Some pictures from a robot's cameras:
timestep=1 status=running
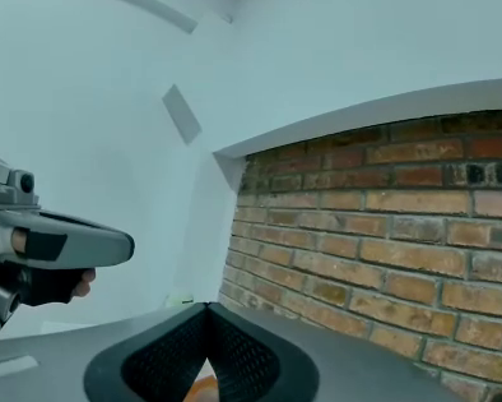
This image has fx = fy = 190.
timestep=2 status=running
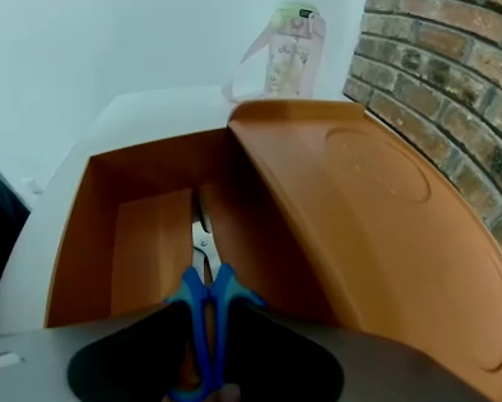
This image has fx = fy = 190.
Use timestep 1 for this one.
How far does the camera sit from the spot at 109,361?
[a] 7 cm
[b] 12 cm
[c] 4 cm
c
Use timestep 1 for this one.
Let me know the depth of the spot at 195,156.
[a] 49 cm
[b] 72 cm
b
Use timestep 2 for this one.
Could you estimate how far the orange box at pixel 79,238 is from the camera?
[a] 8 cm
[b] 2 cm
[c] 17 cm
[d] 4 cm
a
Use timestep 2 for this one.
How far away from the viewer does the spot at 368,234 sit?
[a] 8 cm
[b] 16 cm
a
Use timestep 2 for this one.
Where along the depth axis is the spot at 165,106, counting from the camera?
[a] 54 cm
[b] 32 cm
b
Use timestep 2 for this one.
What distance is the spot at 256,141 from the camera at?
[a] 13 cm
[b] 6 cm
a
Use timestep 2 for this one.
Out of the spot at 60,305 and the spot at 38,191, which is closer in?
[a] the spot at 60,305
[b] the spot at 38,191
a
